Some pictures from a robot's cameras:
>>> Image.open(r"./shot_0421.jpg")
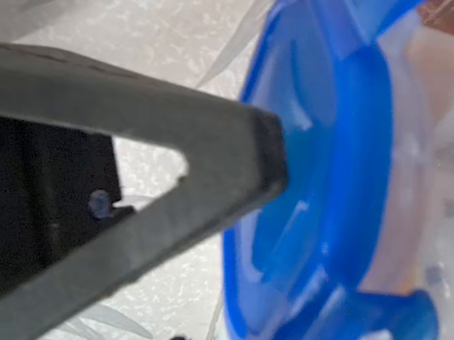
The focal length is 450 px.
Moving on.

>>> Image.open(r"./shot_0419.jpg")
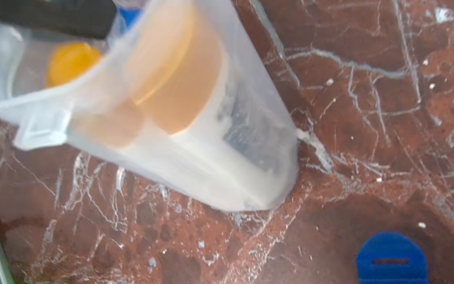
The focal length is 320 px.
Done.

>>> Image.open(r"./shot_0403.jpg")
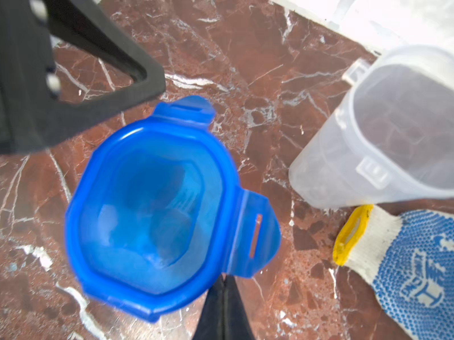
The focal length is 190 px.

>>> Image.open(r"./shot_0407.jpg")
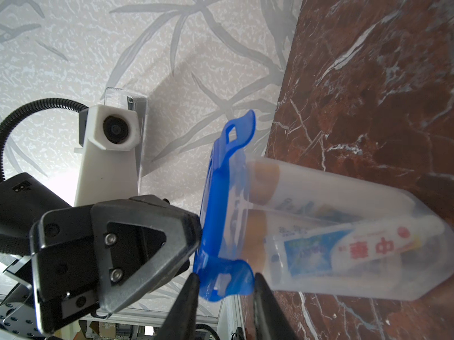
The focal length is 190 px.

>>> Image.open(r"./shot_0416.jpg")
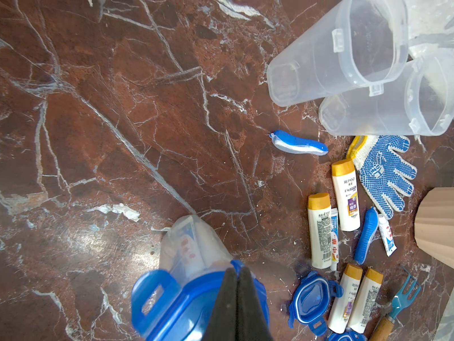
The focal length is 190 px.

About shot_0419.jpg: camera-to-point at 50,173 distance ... 292 millimeters.
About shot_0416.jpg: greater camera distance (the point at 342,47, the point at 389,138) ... The point at 389,138.
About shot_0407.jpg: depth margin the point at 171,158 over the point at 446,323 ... 444 millimeters.
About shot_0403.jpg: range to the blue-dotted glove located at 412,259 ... 207 millimeters.
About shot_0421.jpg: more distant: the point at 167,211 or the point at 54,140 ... The point at 54,140.
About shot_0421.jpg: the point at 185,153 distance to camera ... 86 millimeters.
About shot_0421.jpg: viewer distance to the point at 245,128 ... 82 millimeters.
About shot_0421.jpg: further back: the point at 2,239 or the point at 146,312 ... The point at 146,312.
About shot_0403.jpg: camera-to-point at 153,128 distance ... 102 millimeters.
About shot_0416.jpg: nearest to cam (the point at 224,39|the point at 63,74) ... The point at 63,74.
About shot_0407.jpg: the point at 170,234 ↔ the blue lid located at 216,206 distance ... 32 millimeters.
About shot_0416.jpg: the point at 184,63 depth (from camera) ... 241 millimeters.
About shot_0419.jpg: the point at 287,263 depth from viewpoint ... 184 millimeters.
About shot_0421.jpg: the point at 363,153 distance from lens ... 75 millimeters.
